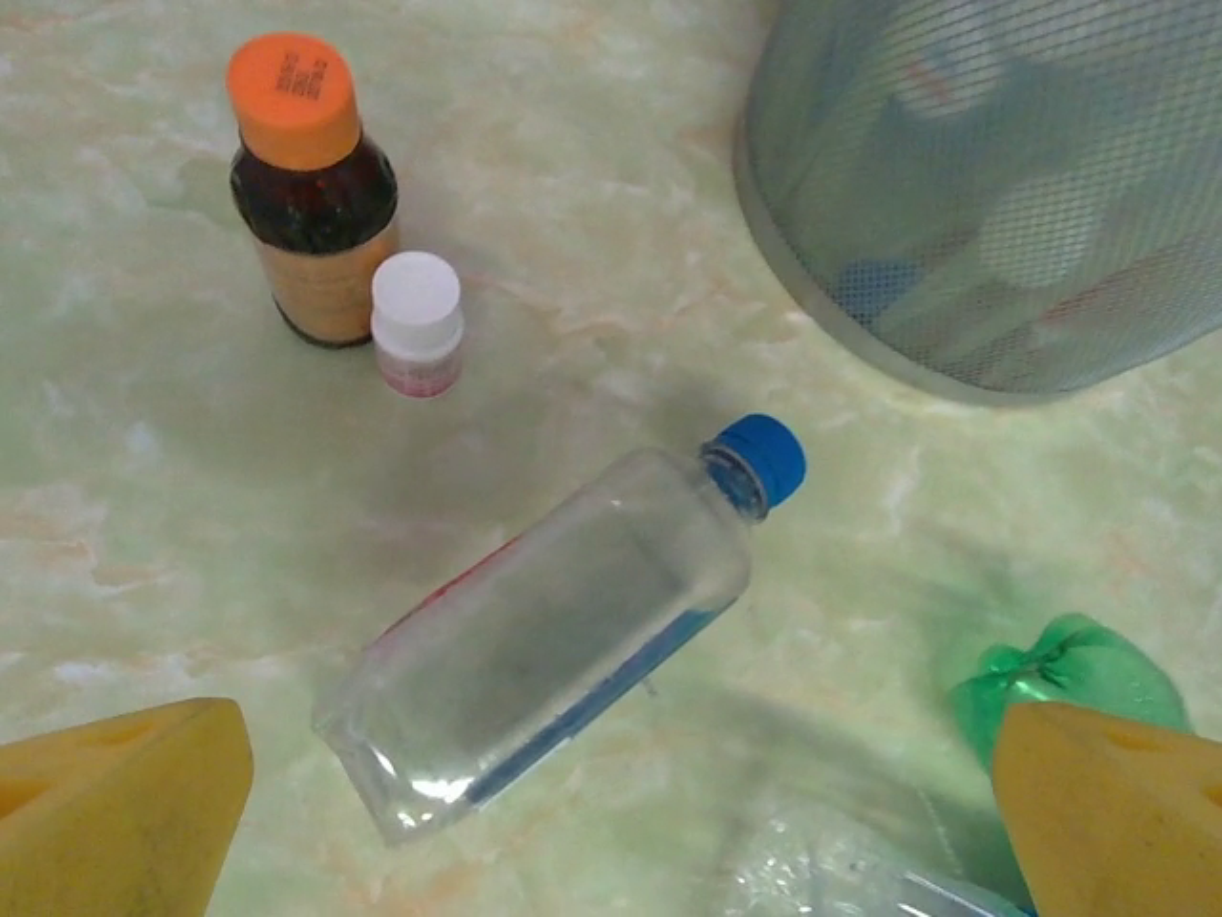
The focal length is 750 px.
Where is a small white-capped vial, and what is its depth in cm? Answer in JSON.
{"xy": [417, 325], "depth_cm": 22.1}
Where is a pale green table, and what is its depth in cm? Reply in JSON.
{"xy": [172, 535], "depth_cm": 22.9}
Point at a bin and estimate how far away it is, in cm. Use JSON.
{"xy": [955, 211], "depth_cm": 23.2}
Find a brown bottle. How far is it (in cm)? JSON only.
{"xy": [312, 211], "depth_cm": 19.7}
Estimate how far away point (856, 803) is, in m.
0.24
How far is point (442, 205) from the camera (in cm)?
29.1
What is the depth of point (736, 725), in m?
0.25
